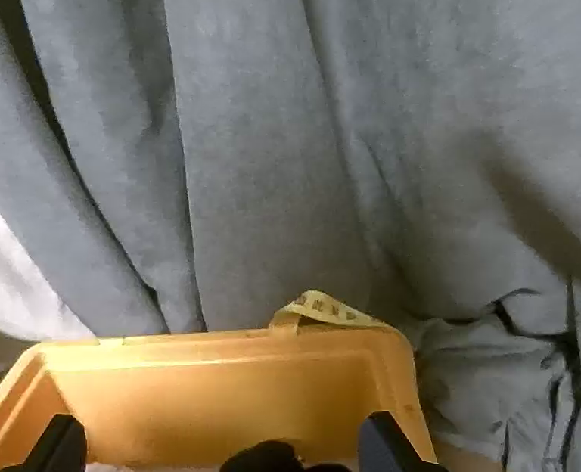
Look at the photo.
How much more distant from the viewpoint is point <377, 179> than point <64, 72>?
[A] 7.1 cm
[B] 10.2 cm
B
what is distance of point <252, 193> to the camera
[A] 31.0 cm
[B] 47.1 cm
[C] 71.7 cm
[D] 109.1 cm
A
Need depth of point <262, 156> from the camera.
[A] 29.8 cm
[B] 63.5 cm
A
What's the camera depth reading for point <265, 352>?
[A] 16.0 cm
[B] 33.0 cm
B
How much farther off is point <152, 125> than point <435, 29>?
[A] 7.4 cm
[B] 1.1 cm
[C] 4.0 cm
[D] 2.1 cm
A
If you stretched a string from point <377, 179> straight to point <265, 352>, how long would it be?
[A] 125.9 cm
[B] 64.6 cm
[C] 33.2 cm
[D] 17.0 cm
D
